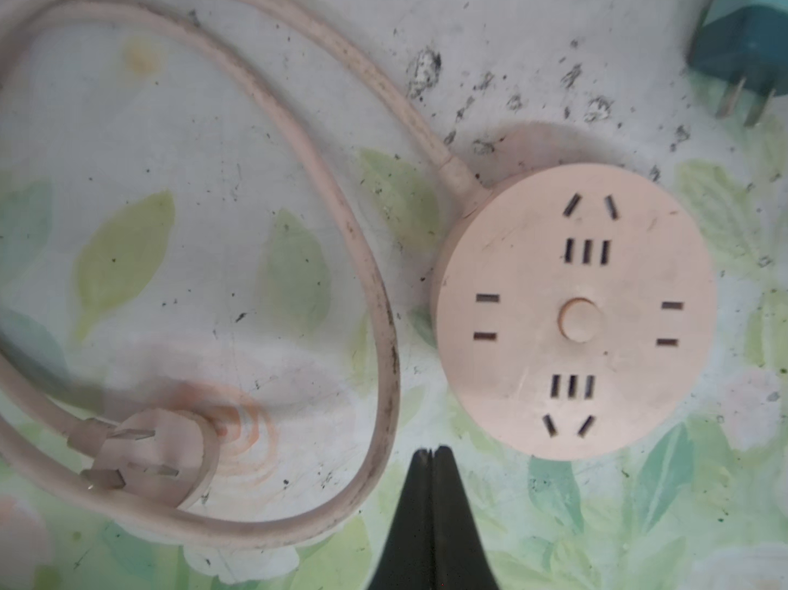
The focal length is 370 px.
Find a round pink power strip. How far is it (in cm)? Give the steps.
Position in the image: (575, 280)
Edges: (554, 167), (599, 455)
Apparent size = √((599 - 554)² + (455 - 167)²) = 291 px
Physical size ≈ 10.1 cm
Depth = focal length · physical size / apparent size = 370 · 10.1 / 291 = 12.8 cm
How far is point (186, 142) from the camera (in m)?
0.137
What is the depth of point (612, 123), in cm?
14.7
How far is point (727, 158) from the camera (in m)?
0.153
